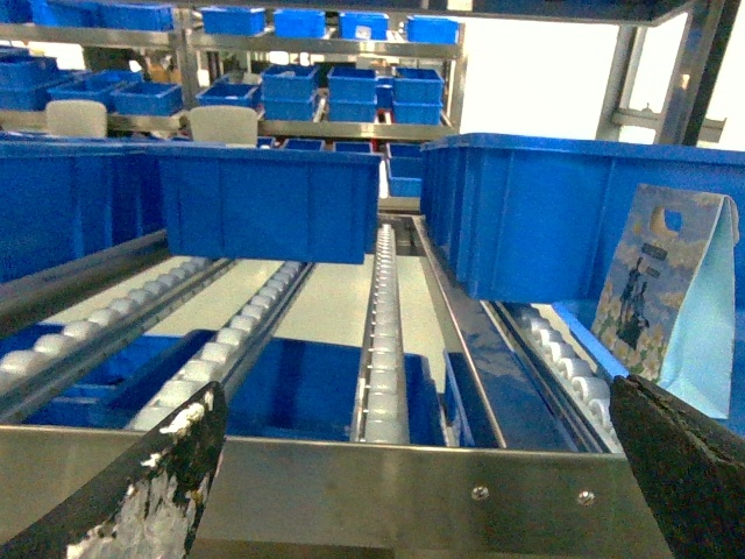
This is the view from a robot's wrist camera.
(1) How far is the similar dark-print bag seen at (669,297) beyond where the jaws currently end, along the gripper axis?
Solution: 19.8 cm
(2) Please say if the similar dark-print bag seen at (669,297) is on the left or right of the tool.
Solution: right
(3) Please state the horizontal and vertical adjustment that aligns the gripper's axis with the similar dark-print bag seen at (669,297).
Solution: right 18.9 cm, down 10.0 cm
